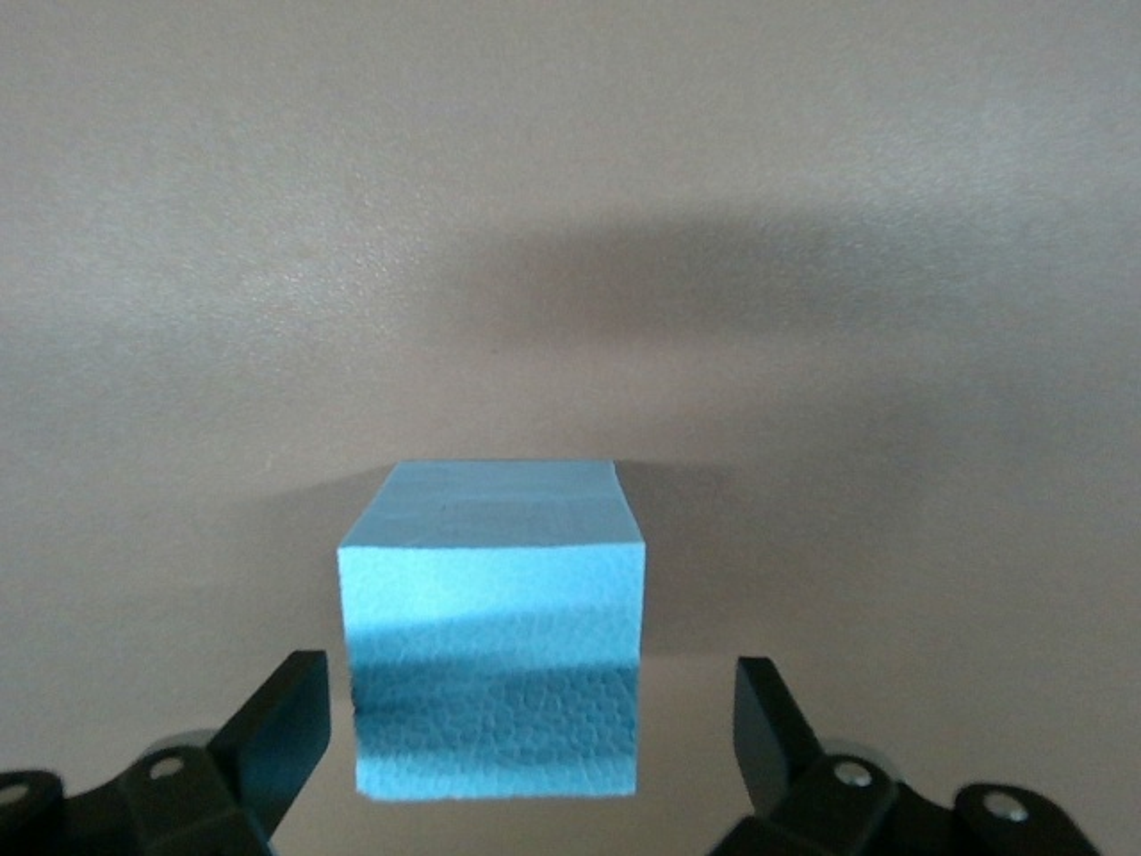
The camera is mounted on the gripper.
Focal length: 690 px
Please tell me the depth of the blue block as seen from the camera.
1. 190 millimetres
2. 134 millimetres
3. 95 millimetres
2
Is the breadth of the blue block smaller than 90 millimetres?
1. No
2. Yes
2
